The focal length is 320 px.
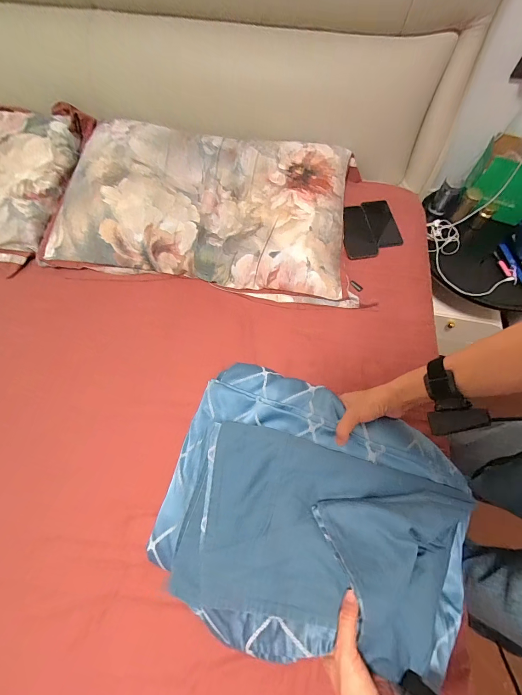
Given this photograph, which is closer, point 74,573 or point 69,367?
point 74,573

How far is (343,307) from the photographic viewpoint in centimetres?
72.5

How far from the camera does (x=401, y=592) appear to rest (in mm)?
382

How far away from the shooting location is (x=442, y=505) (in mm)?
454

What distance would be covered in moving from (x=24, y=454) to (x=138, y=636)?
35.7cm

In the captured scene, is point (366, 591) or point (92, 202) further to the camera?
point (92, 202)

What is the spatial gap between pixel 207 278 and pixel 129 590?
1.976 ft

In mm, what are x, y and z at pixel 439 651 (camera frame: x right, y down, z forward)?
(228, 387, 411)

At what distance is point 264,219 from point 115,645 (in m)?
0.804

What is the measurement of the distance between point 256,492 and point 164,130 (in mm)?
884

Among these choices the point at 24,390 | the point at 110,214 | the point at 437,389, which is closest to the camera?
the point at 437,389

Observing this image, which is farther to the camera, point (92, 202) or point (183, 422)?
point (92, 202)

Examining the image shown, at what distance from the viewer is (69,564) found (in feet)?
1.679

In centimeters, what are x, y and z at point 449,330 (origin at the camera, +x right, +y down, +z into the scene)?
(68.1, -6.2, 116.4)

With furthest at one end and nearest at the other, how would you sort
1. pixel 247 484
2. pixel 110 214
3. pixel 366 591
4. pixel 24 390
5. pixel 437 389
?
pixel 110 214, pixel 24 390, pixel 247 484, pixel 437 389, pixel 366 591

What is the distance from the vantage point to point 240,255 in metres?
0.723

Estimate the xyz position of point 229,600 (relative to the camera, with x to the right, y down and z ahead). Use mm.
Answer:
(-41, 338, 430)

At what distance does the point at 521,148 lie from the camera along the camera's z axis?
3.313 ft

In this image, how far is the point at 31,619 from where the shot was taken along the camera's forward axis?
1.553ft

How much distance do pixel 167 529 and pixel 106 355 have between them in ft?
1.165

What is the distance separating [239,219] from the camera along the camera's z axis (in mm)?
764

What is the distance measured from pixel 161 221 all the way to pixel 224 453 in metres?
0.542

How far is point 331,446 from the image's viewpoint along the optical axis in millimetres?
504
